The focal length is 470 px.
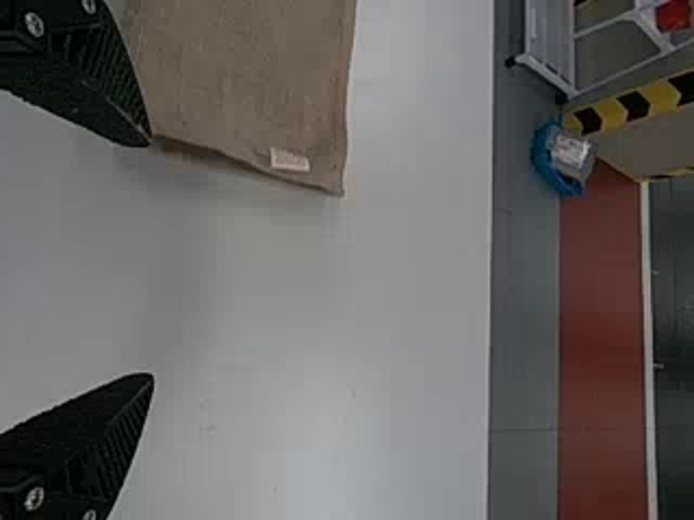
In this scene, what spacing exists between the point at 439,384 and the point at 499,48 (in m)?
1.936

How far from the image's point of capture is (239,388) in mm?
299

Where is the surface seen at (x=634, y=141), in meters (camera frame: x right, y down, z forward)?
(1.342, -0.553, 2.213)

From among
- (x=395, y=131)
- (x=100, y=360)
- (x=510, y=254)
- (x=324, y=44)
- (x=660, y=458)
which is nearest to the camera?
(x=100, y=360)

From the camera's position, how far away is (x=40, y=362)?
0.235 meters

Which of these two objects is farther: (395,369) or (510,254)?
(510,254)

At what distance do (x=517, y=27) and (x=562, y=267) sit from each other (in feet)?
3.526

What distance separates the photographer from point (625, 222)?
250.8 centimetres

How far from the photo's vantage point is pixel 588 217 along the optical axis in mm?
2275

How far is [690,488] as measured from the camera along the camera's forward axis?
8.691 ft

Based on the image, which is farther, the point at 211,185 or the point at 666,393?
the point at 666,393

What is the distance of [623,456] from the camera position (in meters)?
2.241

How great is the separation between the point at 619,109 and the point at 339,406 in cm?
219.1

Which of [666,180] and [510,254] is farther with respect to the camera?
[666,180]

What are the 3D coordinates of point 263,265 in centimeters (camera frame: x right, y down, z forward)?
(-5.7, 0.4, 31.7)

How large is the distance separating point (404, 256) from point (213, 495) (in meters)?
0.225

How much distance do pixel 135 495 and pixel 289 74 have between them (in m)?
0.284

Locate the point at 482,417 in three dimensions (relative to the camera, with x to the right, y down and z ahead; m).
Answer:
(0.124, 0.145, 0.435)

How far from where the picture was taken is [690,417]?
9.067ft

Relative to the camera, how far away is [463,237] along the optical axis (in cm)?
44.4

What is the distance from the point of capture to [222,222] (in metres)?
0.302

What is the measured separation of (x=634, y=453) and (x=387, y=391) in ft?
8.225

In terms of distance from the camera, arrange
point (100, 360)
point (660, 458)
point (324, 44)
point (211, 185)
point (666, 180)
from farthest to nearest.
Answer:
point (666, 180), point (660, 458), point (324, 44), point (211, 185), point (100, 360)
